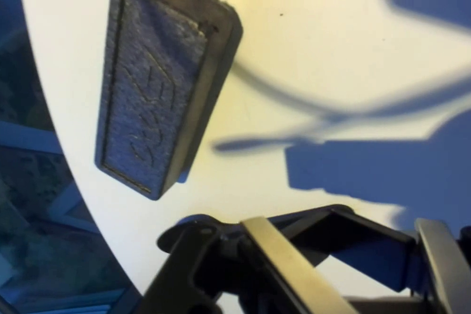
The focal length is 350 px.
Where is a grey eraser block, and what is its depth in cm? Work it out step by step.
Position in the image: (149, 94)
Opposite edges: (101, 92), (215, 103)
Apparent span = sqrt((215 - 101)^2 + (103 - 92)^2) = 115 px
True span: about 5.9 cm
Distance from the camera = focal length * true span / apparent span = 350 * 5.9 / 115 = 18.0 cm
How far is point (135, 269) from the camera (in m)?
0.352
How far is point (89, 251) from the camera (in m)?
1.886
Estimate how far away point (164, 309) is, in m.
0.084
